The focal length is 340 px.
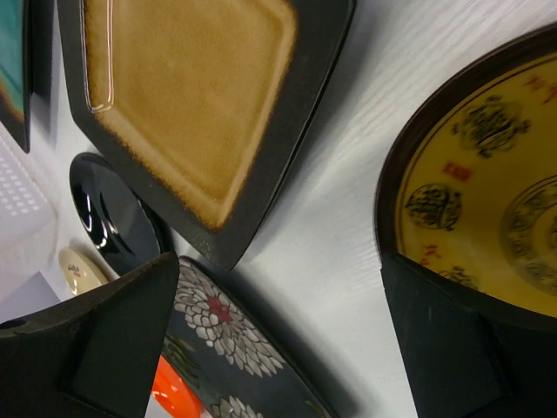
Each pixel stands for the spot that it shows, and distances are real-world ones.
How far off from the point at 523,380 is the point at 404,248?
10.2 cm

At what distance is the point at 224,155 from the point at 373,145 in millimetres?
97

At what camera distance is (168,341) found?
372 millimetres

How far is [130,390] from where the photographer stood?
104 millimetres

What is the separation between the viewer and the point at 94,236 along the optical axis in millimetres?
383

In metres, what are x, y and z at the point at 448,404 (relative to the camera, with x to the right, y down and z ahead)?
(0.045, 0.053, 0.093)

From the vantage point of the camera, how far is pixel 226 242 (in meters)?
0.228

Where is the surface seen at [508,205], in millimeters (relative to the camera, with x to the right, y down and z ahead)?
(90, -3, 136)

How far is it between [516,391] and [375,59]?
12.9 cm

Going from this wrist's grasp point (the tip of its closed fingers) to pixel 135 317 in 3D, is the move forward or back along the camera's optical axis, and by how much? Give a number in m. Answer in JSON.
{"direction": "back", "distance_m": 0.041}

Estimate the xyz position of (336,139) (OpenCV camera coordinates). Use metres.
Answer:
(0.027, -0.036, 0.173)

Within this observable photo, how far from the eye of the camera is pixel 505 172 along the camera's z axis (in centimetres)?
13.1

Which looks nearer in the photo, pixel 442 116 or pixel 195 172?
pixel 442 116

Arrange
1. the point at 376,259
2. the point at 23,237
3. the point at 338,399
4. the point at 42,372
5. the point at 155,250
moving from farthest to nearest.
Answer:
the point at 23,237 → the point at 155,250 → the point at 338,399 → the point at 376,259 → the point at 42,372

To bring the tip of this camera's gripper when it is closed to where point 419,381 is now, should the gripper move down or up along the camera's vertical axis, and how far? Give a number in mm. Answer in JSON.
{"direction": "down", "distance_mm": 33}

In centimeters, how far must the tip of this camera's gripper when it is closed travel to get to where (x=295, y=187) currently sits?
6.6

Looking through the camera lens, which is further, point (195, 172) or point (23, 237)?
point (23, 237)

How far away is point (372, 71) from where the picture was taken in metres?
0.149

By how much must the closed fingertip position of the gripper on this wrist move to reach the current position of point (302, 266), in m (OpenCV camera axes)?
(0.015, 0.013, 0.076)

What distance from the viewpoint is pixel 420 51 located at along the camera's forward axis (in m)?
0.135

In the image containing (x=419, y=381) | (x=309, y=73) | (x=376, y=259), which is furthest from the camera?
(x=376, y=259)

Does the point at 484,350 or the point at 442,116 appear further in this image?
the point at 442,116

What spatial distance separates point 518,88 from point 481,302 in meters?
0.076

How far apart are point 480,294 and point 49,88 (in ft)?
1.345

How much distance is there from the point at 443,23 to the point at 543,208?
0.080 metres

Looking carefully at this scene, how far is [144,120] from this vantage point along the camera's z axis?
25.4 centimetres

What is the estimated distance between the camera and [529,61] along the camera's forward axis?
0.360ft
